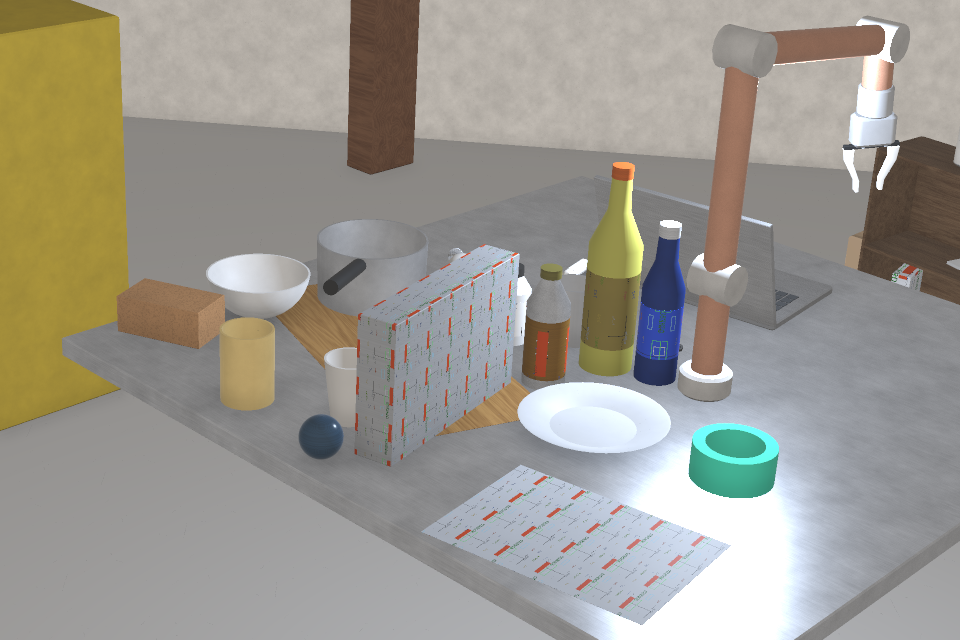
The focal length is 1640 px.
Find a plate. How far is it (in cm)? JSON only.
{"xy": [594, 417], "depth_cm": 218.9}
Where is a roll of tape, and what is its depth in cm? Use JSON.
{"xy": [733, 460], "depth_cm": 200.8}
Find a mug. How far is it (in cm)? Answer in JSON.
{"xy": [247, 363], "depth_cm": 213.5}
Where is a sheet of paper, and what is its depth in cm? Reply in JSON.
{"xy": [579, 542], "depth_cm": 190.5}
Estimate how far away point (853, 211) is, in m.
5.079
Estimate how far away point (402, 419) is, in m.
2.037
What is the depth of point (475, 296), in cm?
212.2
